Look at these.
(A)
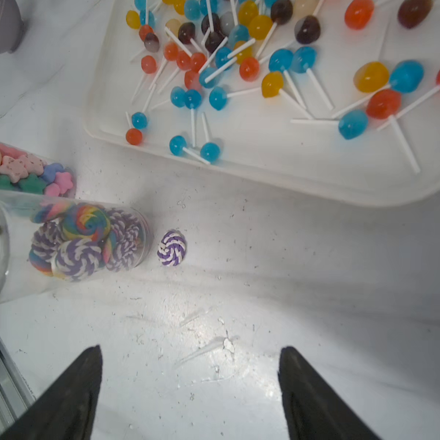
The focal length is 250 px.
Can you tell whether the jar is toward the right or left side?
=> Left.
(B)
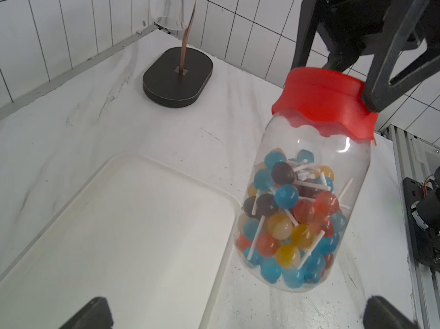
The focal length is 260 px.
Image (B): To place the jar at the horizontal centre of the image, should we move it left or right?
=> Left.
